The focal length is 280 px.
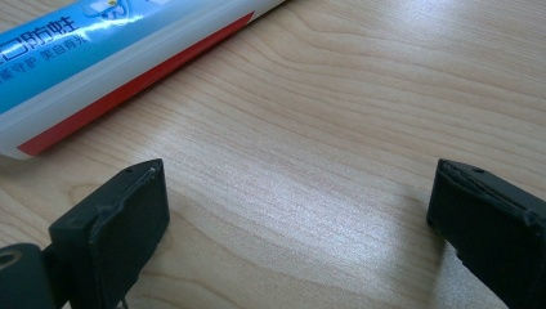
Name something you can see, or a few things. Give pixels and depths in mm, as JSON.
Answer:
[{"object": "toothpaste tube", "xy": [97, 58], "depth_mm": 99}]

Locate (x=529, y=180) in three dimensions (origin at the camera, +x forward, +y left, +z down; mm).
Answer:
(106, -98, 10)

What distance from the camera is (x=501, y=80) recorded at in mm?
127

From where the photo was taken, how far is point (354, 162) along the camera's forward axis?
4.32 inches

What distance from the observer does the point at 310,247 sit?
96 millimetres

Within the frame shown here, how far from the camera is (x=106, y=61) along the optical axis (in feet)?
0.330

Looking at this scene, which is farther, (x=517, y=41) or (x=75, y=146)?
(x=517, y=41)

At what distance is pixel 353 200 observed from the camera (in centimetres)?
10.3

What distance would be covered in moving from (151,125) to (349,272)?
96mm

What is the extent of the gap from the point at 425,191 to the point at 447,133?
0.096ft

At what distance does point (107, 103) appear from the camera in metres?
0.109

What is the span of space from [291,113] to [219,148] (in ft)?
0.111

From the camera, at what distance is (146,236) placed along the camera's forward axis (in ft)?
0.240

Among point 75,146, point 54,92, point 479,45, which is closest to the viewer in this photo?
point 54,92

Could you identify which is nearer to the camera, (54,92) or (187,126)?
(54,92)

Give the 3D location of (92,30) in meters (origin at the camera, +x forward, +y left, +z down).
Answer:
(0.098, 0.064, -0.044)

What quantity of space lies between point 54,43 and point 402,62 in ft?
0.461

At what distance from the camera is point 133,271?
68 mm
